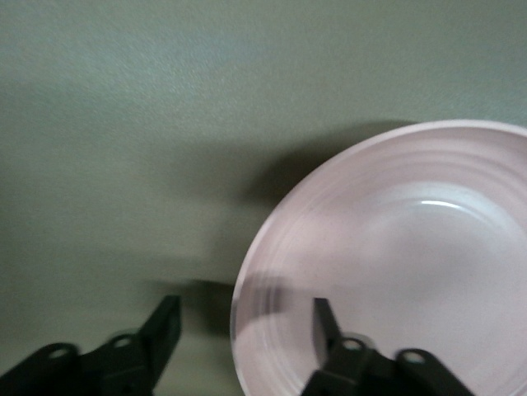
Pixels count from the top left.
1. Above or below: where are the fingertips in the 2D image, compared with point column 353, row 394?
above
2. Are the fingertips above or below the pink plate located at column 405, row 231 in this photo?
below
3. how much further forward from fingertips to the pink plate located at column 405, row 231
around 0.9 centimetres
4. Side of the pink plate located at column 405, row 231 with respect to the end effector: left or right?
right
